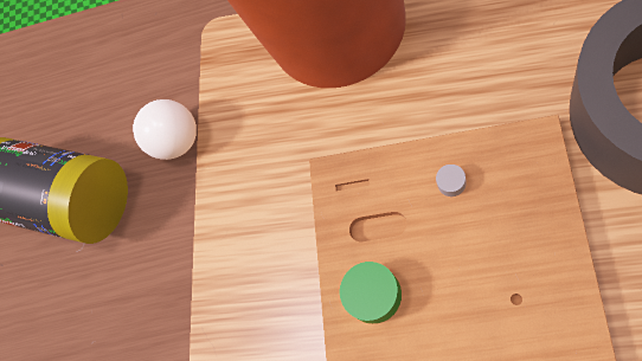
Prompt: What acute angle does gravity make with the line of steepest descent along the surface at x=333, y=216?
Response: 90 degrees

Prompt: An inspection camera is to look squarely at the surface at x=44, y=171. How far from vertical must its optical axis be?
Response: 14 degrees

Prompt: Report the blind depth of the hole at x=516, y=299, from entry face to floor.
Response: 0.6 centimetres

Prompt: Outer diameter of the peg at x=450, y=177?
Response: 1.7 centimetres

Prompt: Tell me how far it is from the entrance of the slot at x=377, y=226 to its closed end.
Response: 0.7 centimetres

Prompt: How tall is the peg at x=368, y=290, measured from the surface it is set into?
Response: 1.7 centimetres

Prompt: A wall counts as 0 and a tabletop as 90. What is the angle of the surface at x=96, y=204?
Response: 0 degrees

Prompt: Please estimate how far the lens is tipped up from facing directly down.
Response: 24 degrees

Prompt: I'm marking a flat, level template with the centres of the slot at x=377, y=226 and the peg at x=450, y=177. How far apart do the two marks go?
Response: 5.2 centimetres

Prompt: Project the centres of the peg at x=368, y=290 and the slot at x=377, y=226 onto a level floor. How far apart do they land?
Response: 4.1 centimetres

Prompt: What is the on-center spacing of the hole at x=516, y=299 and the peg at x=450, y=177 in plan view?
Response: 7.8 centimetres

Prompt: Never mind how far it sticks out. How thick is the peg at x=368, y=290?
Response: 3.3 centimetres

